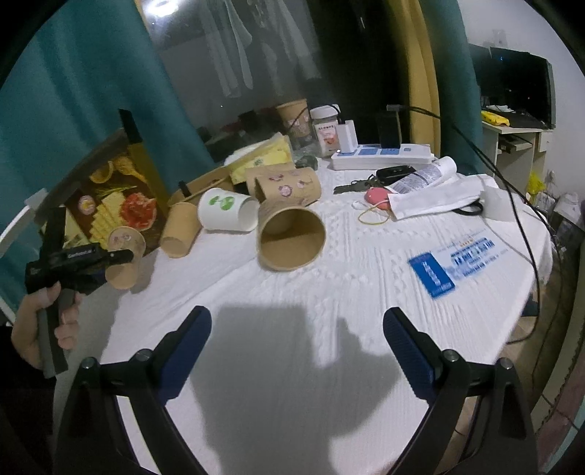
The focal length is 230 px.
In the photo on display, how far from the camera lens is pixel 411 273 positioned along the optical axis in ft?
0.659

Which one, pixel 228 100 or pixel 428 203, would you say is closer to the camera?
pixel 428 203

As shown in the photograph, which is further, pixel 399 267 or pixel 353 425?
pixel 399 267

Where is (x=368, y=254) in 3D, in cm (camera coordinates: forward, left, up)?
(23.9, -8.0, -1.1)

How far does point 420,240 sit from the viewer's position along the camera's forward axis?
227mm

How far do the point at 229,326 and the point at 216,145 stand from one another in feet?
2.505

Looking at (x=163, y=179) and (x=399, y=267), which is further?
(x=163, y=179)

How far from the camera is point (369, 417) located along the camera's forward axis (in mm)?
120

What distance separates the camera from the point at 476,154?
576 mm

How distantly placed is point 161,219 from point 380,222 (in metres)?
0.405

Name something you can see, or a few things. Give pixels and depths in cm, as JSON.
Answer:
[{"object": "power strip", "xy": [380, 155], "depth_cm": 35.7}, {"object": "plain brown cup", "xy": [181, 234], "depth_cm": 33.9}, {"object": "wide brown cup", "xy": [293, 238], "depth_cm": 28.6}, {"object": "white-clothed table", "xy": [329, 329], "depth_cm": 18.8}, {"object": "blue card", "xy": [431, 274], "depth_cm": 19.1}]

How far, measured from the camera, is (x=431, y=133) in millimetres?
654

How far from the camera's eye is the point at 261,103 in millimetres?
840

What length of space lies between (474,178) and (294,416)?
1.168ft

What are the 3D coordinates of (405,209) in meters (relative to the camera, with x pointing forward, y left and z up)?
(0.259, -0.139, 0.044)

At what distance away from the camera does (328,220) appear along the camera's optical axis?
1.005 ft

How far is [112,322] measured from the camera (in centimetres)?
27.8

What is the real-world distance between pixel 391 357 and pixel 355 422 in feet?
0.195
